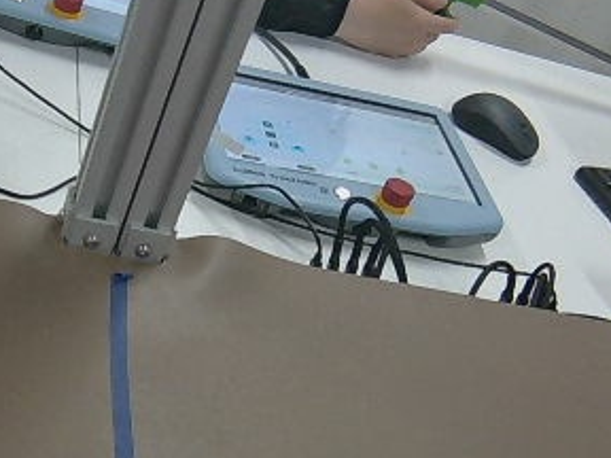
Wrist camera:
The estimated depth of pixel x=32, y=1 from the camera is 97.1 centimeters.
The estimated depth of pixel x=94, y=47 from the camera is 100.8 centimeters.
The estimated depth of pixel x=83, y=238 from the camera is 58.3 centimeters.
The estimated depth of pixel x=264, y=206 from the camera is 87.3 centimeters.
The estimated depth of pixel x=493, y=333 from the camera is 69.3 centimeters.
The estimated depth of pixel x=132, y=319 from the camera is 56.2 centimeters.
